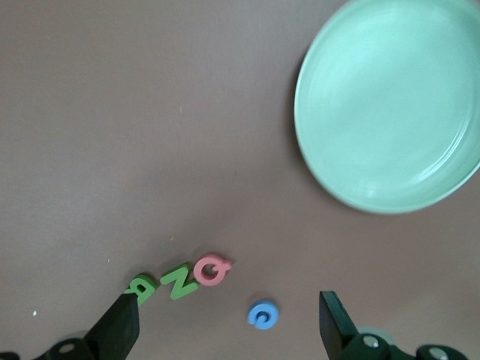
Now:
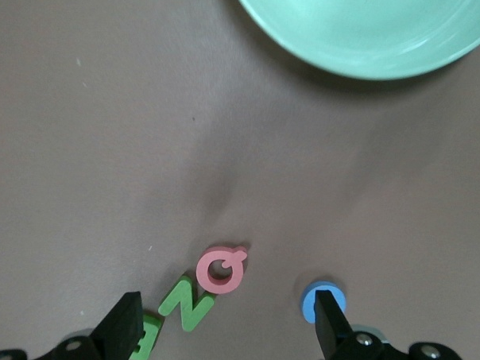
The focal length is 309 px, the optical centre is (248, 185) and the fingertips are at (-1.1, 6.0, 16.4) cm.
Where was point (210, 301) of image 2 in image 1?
[195, 286]
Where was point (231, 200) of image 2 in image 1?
[235, 230]
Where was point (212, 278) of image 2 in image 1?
[203, 273]
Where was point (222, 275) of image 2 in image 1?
[209, 273]
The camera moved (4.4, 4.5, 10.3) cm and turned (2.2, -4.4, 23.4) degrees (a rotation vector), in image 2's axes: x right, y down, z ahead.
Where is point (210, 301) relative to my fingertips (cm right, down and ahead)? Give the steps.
Same point in image 1: (195, 286)
Lens distortion: small
Corrected for the turn = (195, 286) rotated by (-2.2, 4.4, -23.4) degrees = (265, 307)
Parallax in x = 265 − 210 = 55 px
Pixels from centre = 265 − 248 = 17 px
Depth = (focal length × move right − pixels from centre × move ahead) ÷ parallax = (309 × 4.4 − 17 × 10.3) ÷ 55 = (1359.6 − 175.1) ÷ 55 = 1184.5 ÷ 55 = 21.5 cm
Right of the camera = (x − centre x) × depth ÷ focal length = (210 − 248) × 21.5 ÷ 309 = -2.6 cm
Down from the camera = (y − centre y) × depth ÷ focal length = (301 − 185) × 21.5 ÷ 309 = 8.1 cm
Offset = (right, down, depth) − fingertips = (-2.6, 8.1, 21.5) − (-1.1, 6.0, 16.4) = (-1.5, 2.1, 5.1) cm
Between the fingers? no
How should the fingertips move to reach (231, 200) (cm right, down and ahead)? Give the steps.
Same point in image 1: (235, 230)
Lens distortion: small
Corrected for the turn = (235, 230) rotated by (-2.2, 4.4, -23.4) degrees = (280, 239)
Parallax in x = 280 − 231 = 49 px
Pixels from centre = 280 − 248 = 32 px
Depth = (focal length × move right − pixels from centre × move ahead) ÷ parallax = (309 × 4.4 − 32 × 10.3) ÷ 49 = (1359.6 − 329.6) ÷ 49 = 1030 ÷ 49 = 21.0 cm
Right of the camera = (x − centre x) × depth ÷ focal length = (231 − 248) × 21.0 ÷ 309 = -1.2 cm
Down from the camera = (y − centre y) × depth ÷ focal length = (200 − 185) × 21.0 ÷ 309 = 1.0 cm
Offset = (right, down, depth) − fingertips = (-1.2, 1.0, 21.0) − (-1.1, 6.0, 16.4) = (-0.1, -5.0, 4.6) cm
Between the fingers? no
